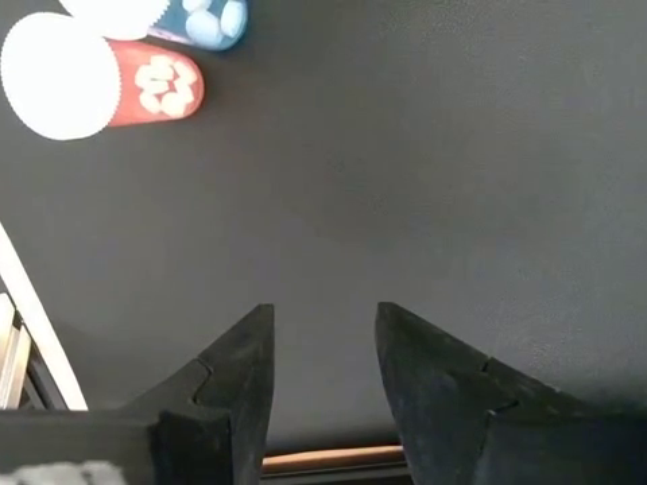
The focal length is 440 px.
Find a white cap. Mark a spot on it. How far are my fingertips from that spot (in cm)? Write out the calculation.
Where the fingertips would meet: pixel (324, 318), depth ≈ 10.9 cm
White cap: pixel (59, 65), depth ≈ 9.7 cm
Forward = object depth - fingertip depth = 9.7 - 10.9 = -1.2 cm
Right of the fingertips ≈ -6.0 cm
Down from the fingertips ≈ -5.9 cm
Total distance = √(forward² + right² + down²) = √((-1.2)² + (-6.0)² + (-5.9)²) = 8.5 cm
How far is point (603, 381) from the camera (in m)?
0.152
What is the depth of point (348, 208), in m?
0.154
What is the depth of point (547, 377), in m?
0.156
